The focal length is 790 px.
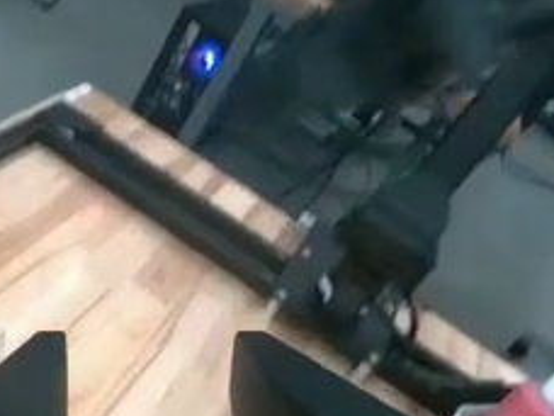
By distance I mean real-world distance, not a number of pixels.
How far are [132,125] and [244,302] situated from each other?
0.980 ft

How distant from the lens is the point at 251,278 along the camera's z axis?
829mm

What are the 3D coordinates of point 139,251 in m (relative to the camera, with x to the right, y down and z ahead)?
(-0.137, 0.043, 0.773)

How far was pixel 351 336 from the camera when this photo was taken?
0.81 m

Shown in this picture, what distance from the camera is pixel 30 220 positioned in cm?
72.1

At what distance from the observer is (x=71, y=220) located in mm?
756

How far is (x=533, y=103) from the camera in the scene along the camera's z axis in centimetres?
75.7

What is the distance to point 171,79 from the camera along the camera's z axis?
2.63 m

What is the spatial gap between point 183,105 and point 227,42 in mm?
242

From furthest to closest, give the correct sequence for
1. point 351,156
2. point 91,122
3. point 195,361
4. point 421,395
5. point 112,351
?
1. point 351,156
2. point 91,122
3. point 421,395
4. point 195,361
5. point 112,351

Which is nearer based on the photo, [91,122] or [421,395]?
[421,395]

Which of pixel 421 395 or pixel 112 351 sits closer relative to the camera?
pixel 112 351

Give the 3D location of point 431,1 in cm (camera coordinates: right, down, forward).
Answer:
(6.7, -9.3, 38.4)

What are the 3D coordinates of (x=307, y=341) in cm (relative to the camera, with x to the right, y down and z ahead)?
(2.7, 13.4, 80.9)

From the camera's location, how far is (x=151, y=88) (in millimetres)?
2669

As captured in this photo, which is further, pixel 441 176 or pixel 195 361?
pixel 441 176

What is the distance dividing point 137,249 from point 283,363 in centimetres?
69.3

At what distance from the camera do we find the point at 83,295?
67.8 cm

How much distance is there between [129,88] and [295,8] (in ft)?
4.18

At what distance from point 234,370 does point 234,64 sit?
2.04 meters

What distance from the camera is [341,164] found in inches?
116.89

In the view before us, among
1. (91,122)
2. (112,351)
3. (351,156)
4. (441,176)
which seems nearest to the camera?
(112,351)

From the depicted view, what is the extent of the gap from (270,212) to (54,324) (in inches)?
15.70
